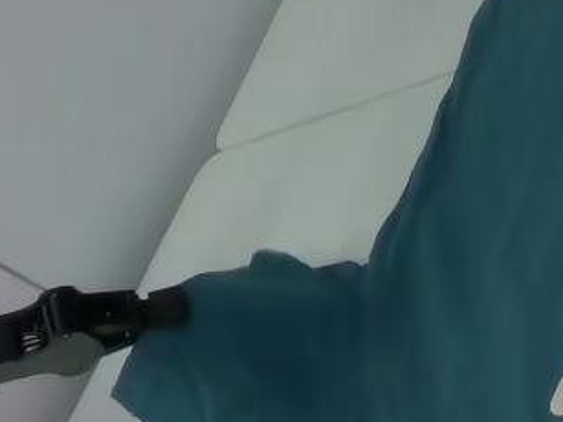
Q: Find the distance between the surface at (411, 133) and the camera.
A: 26.2 inches.
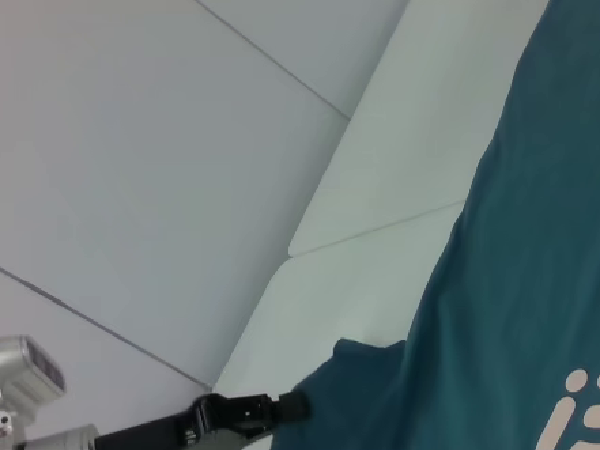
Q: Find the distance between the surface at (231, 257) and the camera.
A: 38.5 inches.
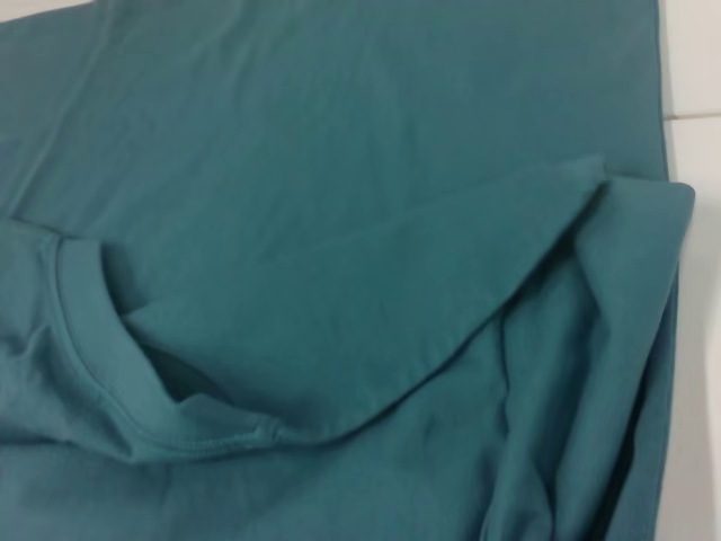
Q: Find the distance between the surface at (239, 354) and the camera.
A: 11.5 inches.
